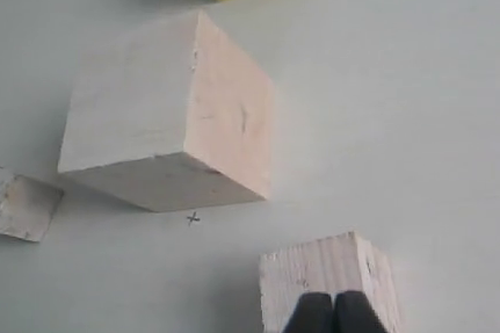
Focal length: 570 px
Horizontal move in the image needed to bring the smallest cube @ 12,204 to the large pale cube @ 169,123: right.
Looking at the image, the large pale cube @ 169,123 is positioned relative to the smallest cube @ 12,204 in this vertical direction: up.
